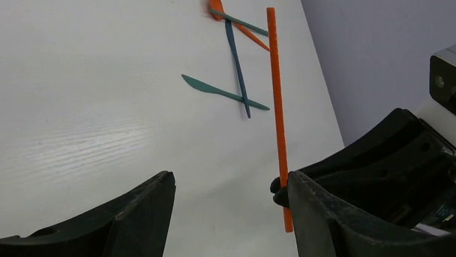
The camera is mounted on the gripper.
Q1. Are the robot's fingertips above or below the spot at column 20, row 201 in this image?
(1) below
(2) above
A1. (2)

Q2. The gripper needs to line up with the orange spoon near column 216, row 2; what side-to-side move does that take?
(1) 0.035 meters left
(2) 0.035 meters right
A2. (1)

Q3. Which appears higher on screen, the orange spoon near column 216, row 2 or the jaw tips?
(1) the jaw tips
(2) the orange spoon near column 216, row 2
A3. (2)

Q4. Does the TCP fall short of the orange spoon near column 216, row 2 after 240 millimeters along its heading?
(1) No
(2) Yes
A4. (2)

